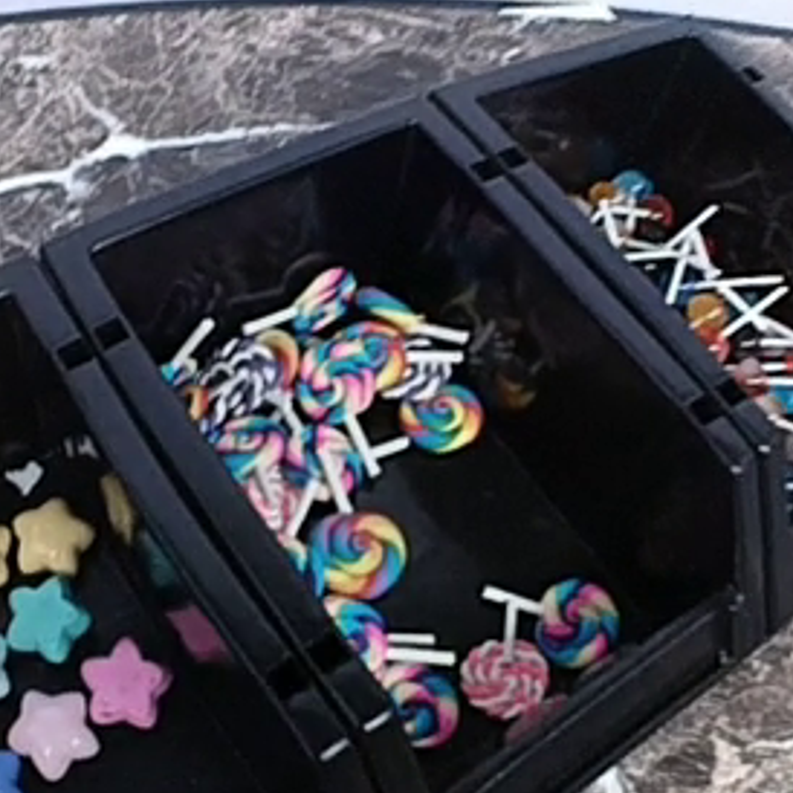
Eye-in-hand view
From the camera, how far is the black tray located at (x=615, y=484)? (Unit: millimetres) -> About 276 millimetres from the camera.
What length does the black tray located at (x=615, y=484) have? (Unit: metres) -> Maybe 0.180 metres.
